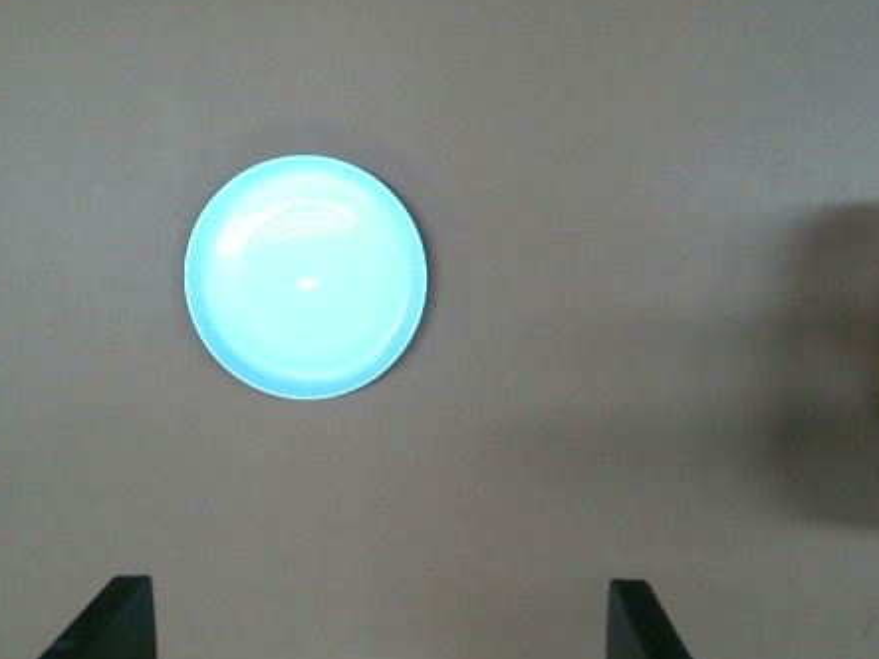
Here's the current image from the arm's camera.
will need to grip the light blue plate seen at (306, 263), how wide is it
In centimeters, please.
About 18.6 centimeters, judging by the image.

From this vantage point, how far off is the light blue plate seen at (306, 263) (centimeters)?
It's 59.6 centimeters away.

